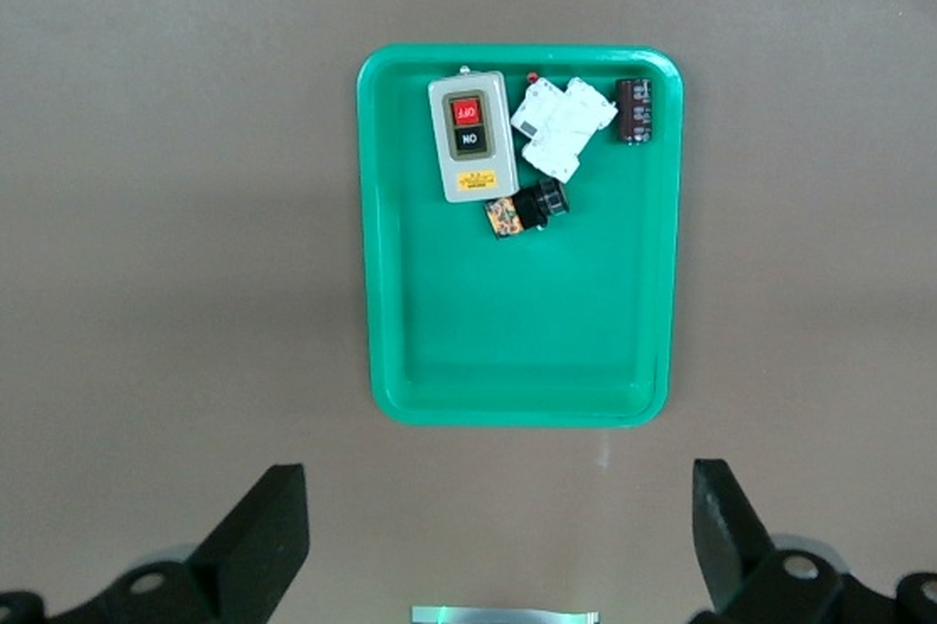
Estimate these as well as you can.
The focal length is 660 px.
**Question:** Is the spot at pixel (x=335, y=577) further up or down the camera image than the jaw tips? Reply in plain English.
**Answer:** The spot at pixel (x=335, y=577) is further down in the camera image.

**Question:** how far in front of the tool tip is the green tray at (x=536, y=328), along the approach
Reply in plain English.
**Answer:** Depth-wise, along the approach, the green tray at (x=536, y=328) lies in front of the fingers by 42.8 cm.

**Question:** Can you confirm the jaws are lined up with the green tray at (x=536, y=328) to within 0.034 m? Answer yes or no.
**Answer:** No.

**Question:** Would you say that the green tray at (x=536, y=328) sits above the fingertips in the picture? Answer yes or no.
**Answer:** Yes.

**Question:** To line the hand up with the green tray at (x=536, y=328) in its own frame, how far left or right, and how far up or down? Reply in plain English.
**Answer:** Aligning the claw with the green tray at (x=536, y=328) in the gripper's own frame takes 0.2 cm to the right and 6.8 cm down.

